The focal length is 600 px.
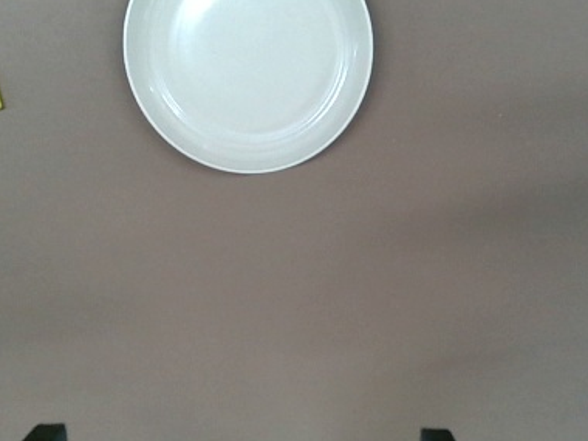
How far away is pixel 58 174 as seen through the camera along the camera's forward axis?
0.533 meters

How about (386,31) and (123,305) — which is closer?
(386,31)

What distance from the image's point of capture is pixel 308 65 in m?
0.499

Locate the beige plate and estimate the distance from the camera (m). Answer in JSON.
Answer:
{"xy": [249, 44], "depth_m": 0.492}

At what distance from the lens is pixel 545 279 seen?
1.869 ft

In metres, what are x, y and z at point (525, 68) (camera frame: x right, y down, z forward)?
(0.194, -0.128, 0.504)

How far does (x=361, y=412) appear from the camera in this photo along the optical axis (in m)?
0.620

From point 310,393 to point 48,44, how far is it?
410 millimetres

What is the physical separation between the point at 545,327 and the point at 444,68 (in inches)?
10.79

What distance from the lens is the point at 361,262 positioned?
56.3cm

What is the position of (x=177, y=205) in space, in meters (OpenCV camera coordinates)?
(-0.106, -0.014, 0.543)

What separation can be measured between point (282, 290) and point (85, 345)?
0.675 ft

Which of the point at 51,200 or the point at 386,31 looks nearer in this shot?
the point at 386,31

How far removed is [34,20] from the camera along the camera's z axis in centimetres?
49.0

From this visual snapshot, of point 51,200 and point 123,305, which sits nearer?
point 51,200

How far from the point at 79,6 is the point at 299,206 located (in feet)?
0.817

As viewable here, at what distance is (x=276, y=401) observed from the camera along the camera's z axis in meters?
0.616

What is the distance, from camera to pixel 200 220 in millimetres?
549
